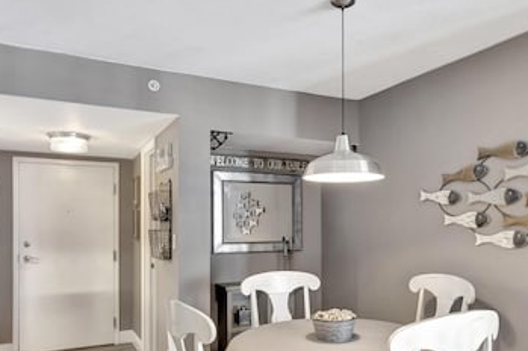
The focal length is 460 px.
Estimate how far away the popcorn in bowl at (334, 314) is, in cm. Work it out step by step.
Endpoints: (312, 316), (356, 316)
Real span ~ 23.2 cm
Apparent span = 356 - 312 = 44 px
Depth = focal length * real span / apparent span = 460 * 23.2 / 44 = 242.5 cm
